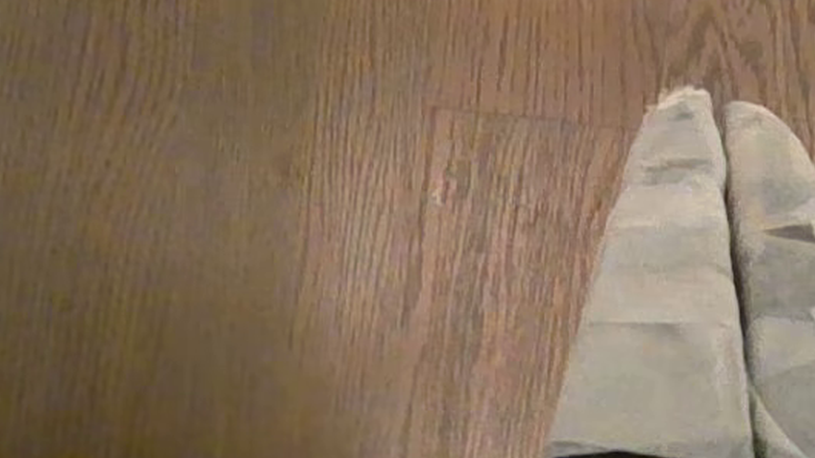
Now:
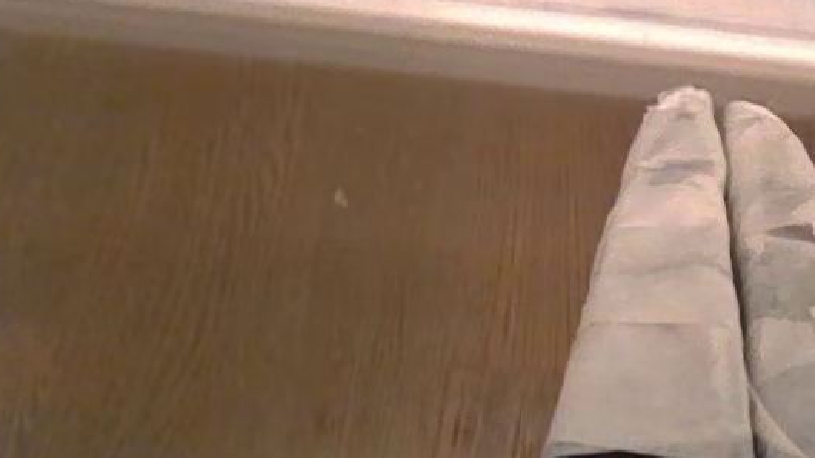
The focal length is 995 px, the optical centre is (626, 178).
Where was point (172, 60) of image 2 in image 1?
out of view
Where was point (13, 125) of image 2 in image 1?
out of view
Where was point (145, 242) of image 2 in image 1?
out of view
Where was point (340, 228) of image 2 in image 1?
out of view
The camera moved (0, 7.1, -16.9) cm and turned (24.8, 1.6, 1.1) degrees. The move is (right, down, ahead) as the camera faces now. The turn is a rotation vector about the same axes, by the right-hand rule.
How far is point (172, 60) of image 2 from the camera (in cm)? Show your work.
In image 1: out of view, so can't triangulate
Depth ≈ 78.2 cm
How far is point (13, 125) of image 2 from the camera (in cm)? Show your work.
In image 1: out of view, so can't triangulate
Depth ≈ 75.3 cm
